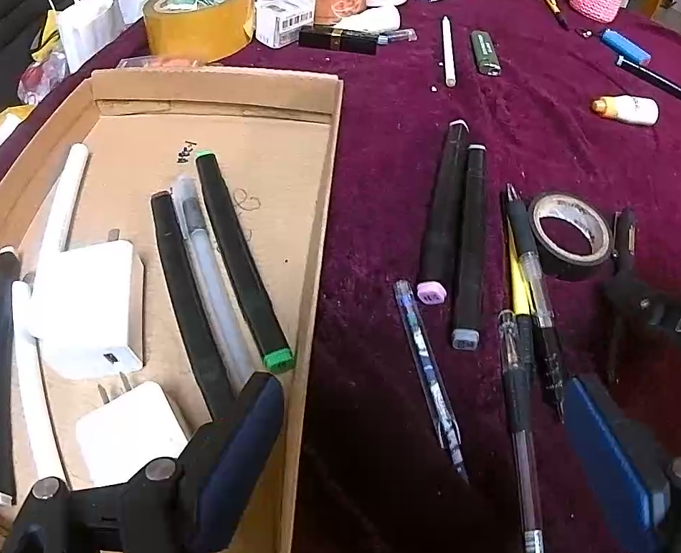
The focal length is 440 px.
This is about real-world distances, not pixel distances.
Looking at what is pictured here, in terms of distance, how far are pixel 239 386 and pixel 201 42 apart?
301mm

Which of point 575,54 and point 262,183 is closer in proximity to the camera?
point 262,183

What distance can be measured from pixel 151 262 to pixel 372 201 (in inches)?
5.30

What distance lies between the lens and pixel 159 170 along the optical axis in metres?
0.267

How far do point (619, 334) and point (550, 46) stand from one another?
14.46 inches

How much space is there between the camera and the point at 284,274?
22.6 centimetres

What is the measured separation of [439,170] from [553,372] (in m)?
0.144

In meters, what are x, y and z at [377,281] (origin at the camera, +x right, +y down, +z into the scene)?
(0.019, 0.003, 0.233)

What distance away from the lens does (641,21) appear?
0.521 metres

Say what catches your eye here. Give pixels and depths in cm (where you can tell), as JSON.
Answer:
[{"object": "green lighter", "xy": [485, 53], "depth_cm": 36.1}, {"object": "cardboard tray", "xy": [310, 205]}, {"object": "small white bottle", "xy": [627, 109], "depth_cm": 32.1}, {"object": "yellow tape roll", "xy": [200, 16], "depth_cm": 31.7}, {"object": "white stick", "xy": [448, 53], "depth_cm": 36.5}, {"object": "black tape roll", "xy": [571, 235], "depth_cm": 25.5}]

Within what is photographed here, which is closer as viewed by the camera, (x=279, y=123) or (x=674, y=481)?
(x=674, y=481)

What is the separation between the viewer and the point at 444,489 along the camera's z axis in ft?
0.556

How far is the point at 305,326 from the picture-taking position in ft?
0.583

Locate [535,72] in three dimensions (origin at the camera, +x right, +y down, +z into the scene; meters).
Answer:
(0.186, -0.203, 0.370)

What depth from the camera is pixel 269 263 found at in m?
0.230

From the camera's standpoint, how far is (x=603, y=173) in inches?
11.47

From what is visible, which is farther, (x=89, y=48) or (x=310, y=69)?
(x=89, y=48)

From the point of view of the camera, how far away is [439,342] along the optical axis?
21.1cm
